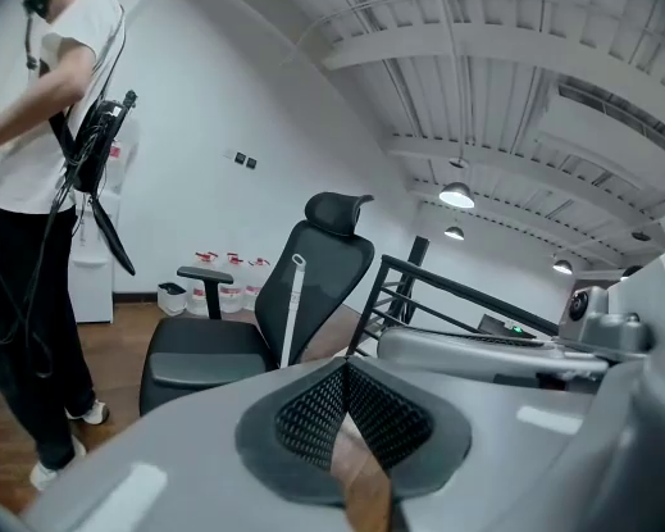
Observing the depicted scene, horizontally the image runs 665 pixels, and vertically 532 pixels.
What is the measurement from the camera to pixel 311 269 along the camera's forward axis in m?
0.662

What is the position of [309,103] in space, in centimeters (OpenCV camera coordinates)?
(-24.9, -166.7, 163.5)

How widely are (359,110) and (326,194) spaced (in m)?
2.221

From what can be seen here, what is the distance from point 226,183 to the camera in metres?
1.437

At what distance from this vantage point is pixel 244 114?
1282 millimetres

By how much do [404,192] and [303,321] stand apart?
433.0 cm

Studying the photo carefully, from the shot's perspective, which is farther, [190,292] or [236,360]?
[190,292]

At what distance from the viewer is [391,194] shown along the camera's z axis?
362.7 cm

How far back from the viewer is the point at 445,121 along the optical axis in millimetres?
1973

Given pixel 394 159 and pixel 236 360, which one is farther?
pixel 394 159

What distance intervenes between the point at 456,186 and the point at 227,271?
271.0cm

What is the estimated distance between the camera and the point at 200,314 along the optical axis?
1424 mm

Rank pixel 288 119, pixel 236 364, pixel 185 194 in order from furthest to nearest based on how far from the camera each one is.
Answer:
pixel 288 119
pixel 185 194
pixel 236 364

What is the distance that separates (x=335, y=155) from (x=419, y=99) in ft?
4.239

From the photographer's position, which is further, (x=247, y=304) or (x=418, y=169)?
(x=418, y=169)

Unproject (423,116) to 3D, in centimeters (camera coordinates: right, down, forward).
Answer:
(120.9, -203.5, 207.0)

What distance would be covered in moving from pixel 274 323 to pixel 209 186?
1.311 m

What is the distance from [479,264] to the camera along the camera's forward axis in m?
4.434

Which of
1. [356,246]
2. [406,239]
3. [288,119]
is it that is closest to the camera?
[356,246]

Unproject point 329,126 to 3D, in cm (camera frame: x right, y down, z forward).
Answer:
(-4.0, -160.7, 194.3)

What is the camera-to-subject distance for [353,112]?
2067 millimetres

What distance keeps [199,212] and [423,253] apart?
2.264m

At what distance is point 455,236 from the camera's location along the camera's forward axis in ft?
13.536
